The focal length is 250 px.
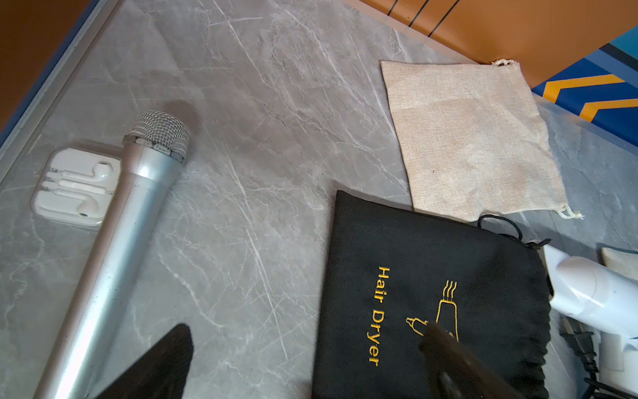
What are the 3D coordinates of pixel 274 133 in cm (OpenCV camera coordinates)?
(-5.0, -6.9, 27.2)

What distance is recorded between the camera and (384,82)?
32.5 cm

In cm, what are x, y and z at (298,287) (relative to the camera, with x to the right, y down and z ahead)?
(-2.1, 8.2, 24.6)

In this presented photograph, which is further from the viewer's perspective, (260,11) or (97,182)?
(260,11)

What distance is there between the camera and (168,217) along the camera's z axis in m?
0.23

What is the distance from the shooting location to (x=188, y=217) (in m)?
0.23

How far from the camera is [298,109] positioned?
286 mm

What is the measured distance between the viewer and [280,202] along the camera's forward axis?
25.8cm

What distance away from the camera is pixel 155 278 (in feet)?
0.70

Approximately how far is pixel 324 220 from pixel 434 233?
0.13 meters

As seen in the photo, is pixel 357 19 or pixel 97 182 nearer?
pixel 97 182

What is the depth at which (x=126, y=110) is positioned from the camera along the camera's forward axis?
23.4 cm

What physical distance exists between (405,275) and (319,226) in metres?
0.11

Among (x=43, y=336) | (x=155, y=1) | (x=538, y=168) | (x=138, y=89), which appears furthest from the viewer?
(x=538, y=168)

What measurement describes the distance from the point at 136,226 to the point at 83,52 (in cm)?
19.0

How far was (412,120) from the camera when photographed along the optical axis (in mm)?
324

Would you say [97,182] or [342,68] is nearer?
[97,182]

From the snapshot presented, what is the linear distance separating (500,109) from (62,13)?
54.3cm

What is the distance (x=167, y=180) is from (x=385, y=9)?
0.38m

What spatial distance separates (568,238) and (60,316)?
22.88 inches

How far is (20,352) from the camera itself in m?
0.18

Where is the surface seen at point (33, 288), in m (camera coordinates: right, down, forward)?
(-0.228, 0.067, 0.188)

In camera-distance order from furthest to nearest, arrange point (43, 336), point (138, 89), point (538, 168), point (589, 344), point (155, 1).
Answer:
point (538, 168)
point (589, 344)
point (155, 1)
point (138, 89)
point (43, 336)
